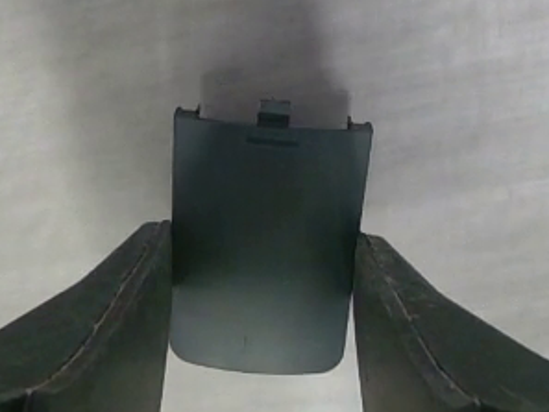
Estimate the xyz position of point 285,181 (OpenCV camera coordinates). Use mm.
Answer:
(2, -5, 138)

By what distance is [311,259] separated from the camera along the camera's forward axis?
146mm

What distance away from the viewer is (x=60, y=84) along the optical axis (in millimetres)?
146

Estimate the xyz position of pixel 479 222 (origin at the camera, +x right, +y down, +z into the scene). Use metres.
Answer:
(0.046, 0.004, 0.163)

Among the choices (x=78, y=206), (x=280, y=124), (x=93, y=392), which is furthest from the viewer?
(x=78, y=206)

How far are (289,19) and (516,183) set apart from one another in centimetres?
6.2

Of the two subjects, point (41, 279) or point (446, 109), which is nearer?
point (446, 109)

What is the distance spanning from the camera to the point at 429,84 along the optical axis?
146 millimetres

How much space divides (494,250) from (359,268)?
0.169ft

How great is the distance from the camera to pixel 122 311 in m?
0.098

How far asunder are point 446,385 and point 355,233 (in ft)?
0.240

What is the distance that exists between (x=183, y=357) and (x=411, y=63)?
7.8cm

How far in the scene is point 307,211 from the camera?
14.1 centimetres

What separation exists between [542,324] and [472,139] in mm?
56

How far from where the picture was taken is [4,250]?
0.551 feet

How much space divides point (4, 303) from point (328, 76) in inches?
3.78

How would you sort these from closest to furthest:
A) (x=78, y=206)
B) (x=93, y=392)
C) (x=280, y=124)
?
(x=93, y=392) → (x=280, y=124) → (x=78, y=206)

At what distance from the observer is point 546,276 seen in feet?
0.561

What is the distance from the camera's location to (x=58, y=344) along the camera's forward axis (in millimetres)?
86

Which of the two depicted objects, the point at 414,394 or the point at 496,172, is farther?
the point at 496,172

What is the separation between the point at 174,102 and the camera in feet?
0.486

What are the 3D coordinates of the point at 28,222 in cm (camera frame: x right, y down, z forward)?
(-5.5, 0.4, 16.4)

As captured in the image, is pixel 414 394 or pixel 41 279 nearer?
pixel 414 394
